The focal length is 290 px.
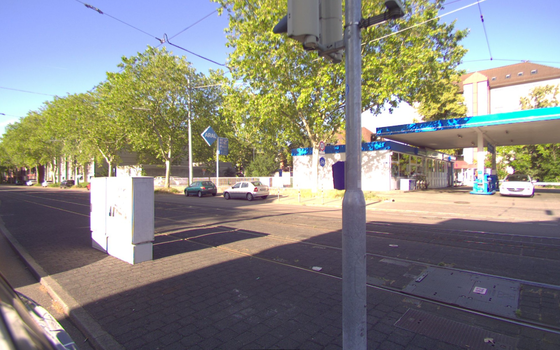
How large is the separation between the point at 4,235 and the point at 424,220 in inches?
488

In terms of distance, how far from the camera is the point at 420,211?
13.8 meters

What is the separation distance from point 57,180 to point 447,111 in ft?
312

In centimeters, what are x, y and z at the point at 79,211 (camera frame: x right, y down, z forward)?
(-894, 164, 1324)

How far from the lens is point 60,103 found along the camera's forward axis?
48.2 meters

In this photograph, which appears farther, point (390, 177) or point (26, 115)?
point (26, 115)

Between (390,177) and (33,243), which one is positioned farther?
(390,177)

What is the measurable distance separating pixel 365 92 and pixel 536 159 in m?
54.8

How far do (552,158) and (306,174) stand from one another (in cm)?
3288

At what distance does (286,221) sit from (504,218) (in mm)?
8149

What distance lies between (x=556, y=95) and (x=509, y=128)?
3255 centimetres

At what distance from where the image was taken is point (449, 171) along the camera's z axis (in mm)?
41808

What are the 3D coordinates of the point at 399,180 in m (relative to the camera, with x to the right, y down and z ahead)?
(10.38, 0.54, 24.38)

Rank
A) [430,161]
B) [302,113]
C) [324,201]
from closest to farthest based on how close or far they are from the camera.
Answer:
[324,201] < [302,113] < [430,161]

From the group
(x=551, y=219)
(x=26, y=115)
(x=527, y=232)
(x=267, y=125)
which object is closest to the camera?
(x=527, y=232)

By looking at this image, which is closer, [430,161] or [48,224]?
[48,224]

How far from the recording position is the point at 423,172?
2959cm

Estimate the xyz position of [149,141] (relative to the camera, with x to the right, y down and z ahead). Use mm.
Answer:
(-14673, -3713, 33722)

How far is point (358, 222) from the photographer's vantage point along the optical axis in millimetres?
8883

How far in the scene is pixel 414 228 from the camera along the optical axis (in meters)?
7.83

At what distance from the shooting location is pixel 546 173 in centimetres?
4153

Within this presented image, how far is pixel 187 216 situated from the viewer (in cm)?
1074

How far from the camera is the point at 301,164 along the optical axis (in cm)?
2839
